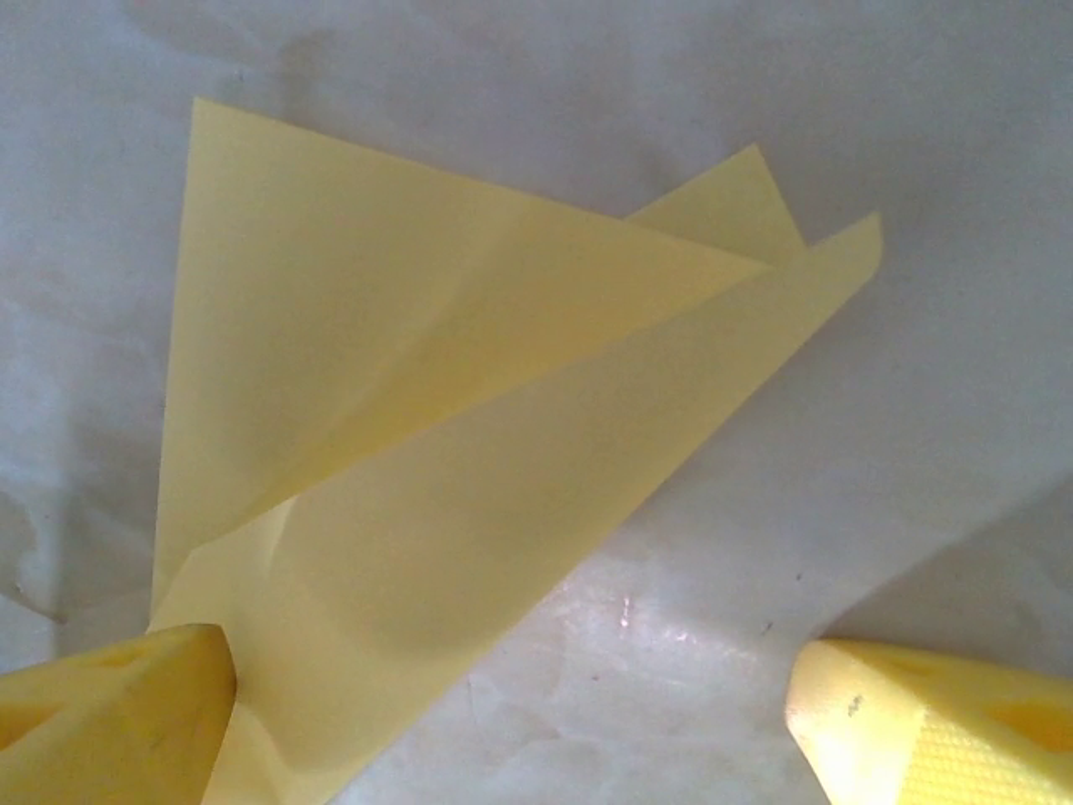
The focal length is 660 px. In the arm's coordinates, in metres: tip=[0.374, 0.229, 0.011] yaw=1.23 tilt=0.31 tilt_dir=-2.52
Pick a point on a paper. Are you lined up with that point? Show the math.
Paper: at (438, 373)
Going straight down, the gripper lands at: (548, 641)
Gap right in the picture ≈ -0.014 m
Gap up in the picture ≈ 0.041 m
Picture right, in the arm's axes = (cos(yaw), sin(yaw)) = (cos(1.23), sin(1.23)) = (0.334, 0.942)
Picture up, in the arm's axes = (-sin(yaw), cos(yaw)) = (-0.942, 0.334)
Move = gap right · picture right + gap up · picture up = -0.014 · (0.334, 0.942) + 0.041 · (-0.942, 0.334) = (-0.043, 0.001) m
Goal = tip + move = (0.374, 0.229) + (-0.043, 0.001) = (0.331, 0.230) m
Distance to move = √((-0.043)² + 0.001²) = 0.043 m
Lined up (within 0.02 m)? 0.043 ≥ 0.02, so no
